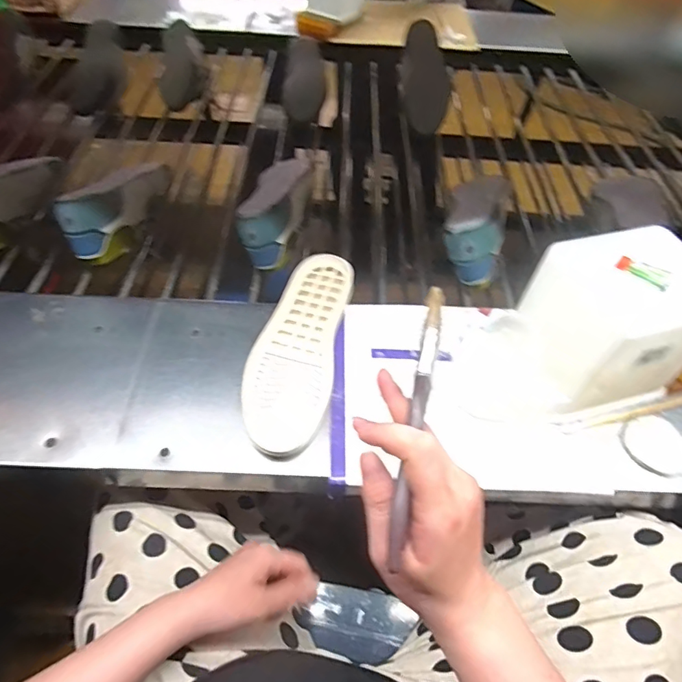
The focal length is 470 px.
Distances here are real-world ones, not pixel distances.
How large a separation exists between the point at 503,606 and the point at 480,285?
1.558 feet

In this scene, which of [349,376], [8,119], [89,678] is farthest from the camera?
[8,119]

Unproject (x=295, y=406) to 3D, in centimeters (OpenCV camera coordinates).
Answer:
(-5.1, 7.3, 52.9)

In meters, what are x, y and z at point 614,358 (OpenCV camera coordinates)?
(0.276, 0.017, 0.475)

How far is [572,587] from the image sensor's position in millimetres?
483

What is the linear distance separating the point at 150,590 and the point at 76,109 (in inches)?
36.62

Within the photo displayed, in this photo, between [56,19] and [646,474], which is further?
[56,19]

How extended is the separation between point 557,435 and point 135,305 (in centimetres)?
54.5

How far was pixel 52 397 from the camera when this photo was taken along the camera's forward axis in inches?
20.56

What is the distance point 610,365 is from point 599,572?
0.212 metres

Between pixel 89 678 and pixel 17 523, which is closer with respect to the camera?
pixel 89 678

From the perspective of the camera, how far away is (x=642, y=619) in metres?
0.447

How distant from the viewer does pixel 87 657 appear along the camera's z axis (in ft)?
1.265

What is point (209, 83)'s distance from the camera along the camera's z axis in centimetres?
110.1

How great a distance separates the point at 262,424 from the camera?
520 mm

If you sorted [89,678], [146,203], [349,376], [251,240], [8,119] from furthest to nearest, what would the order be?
[8,119], [146,203], [251,240], [349,376], [89,678]

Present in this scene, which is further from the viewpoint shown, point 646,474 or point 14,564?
point 14,564

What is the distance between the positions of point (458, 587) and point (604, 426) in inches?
13.92

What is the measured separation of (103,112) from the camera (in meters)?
1.006

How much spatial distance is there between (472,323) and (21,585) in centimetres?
89.9

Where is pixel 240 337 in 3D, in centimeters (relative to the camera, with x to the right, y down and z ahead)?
(-12.7, -0.5, 59.8)

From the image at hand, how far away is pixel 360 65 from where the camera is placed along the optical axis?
4.119 ft

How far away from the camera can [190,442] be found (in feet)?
1.673
